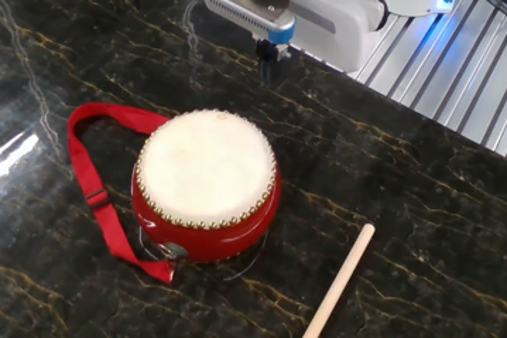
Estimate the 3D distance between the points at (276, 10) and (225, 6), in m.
0.063
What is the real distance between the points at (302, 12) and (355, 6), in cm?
5.0
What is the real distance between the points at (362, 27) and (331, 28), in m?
0.030
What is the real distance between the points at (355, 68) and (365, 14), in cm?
5.6
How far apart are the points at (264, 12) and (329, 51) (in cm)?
7.1
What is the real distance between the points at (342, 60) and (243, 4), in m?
0.108
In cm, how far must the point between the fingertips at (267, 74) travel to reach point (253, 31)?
7.0
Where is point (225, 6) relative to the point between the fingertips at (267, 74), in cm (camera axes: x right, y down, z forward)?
-3.6, -6.2, -7.4
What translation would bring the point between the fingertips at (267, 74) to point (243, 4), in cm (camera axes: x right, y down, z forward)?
-1.7, -6.1, -9.1
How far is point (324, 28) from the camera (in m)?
0.560
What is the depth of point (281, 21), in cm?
58.1
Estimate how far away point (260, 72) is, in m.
0.673
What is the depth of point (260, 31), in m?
0.637
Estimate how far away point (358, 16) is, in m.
0.535
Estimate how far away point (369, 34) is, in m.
0.558
